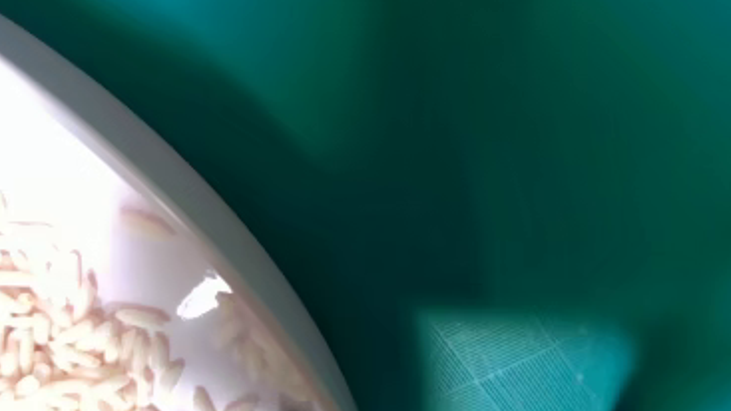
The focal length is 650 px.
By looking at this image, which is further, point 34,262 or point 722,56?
point 34,262

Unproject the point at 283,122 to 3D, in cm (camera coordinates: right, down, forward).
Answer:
(-0.9, -0.9, 7.7)

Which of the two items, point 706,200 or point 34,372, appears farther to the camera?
point 34,372

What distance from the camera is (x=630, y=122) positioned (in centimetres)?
6.8

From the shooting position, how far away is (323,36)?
0.072 metres

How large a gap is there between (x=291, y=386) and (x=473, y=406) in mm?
25

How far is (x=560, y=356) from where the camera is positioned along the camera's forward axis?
0.083 m

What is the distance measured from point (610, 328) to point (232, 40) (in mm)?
57

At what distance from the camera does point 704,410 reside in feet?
0.270

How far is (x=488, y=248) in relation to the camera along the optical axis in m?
0.079

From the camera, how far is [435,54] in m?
0.070

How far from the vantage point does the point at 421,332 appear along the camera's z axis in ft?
0.283

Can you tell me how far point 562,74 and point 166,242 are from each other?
0.052 m

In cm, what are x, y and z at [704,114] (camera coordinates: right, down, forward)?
(3.7, -1.0, 6.6)

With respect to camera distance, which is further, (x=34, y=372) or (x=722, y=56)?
(x=34, y=372)

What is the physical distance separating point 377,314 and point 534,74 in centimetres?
3.7

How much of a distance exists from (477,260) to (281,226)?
0.081 feet

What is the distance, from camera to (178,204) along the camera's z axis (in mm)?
79

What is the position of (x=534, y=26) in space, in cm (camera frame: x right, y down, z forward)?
(1.8, -1.9, 6.7)

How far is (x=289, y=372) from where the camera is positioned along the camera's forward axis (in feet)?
0.295
